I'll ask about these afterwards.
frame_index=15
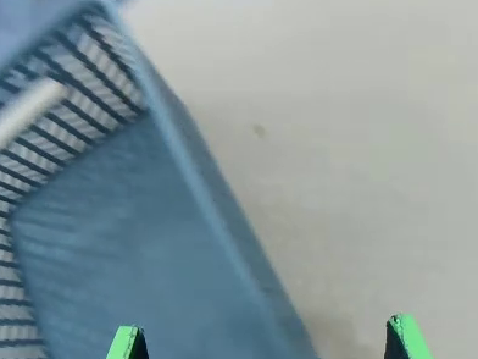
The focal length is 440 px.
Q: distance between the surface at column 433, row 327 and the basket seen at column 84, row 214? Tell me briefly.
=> Close to 277 mm.
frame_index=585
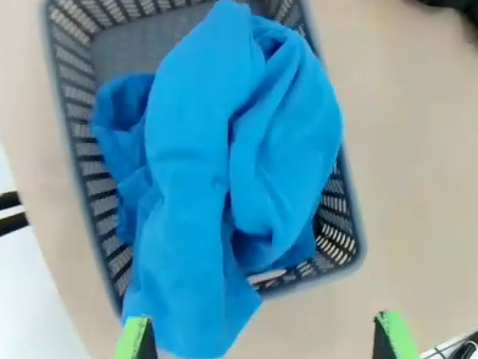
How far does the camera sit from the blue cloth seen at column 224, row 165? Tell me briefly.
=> Estimated at 260 mm.
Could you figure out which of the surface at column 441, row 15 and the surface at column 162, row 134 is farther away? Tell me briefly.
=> Looks like the surface at column 441, row 15.
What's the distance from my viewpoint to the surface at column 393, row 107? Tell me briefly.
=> Somewhere near 477 mm.
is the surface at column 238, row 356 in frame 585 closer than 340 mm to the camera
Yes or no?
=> no
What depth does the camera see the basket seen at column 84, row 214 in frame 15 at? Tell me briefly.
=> Approximately 347 mm.
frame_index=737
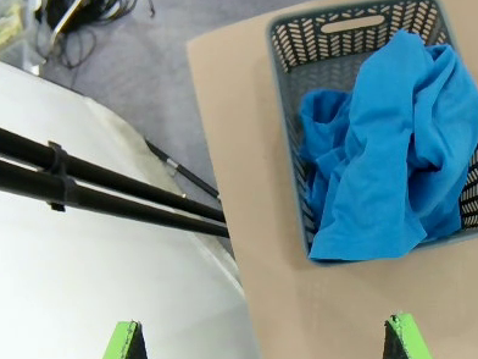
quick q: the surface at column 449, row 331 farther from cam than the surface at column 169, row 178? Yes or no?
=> no
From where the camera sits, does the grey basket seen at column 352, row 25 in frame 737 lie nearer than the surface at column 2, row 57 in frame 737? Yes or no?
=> yes
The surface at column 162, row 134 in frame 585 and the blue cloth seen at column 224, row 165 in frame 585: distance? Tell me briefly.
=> roughly 51 mm
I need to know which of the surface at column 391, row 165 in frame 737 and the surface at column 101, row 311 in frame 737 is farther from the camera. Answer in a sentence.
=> The surface at column 101, row 311 in frame 737 is further away.
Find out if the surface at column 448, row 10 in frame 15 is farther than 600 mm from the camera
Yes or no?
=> no
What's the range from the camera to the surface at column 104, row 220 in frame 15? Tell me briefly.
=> About 340 mm.
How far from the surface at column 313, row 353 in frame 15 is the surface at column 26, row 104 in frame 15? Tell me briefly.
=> Best guess: 259 mm.
